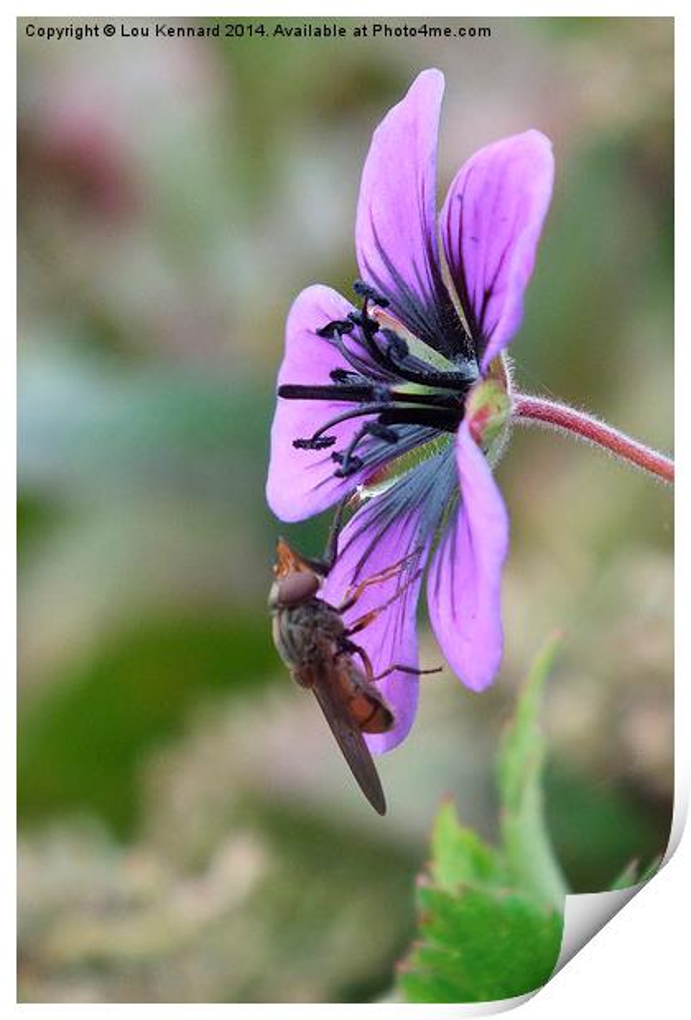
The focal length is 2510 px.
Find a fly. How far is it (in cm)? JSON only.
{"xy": [334, 655], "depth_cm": 9.0}
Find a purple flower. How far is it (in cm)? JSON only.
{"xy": [415, 390], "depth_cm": 9.3}
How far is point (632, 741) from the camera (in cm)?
11.0
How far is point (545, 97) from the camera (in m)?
0.108
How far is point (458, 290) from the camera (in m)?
0.091
